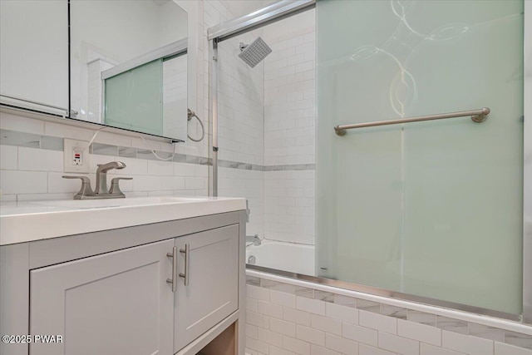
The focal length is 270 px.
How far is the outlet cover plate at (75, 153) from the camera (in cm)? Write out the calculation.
Edges: (76, 140), (76, 173)
True size ≈ 13.6 cm
Apparent size = 173 - 140 = 33 px
Distance from the camera = focal length · true size / apparent size = 270 · 13.6 / 33 = 111.3 cm
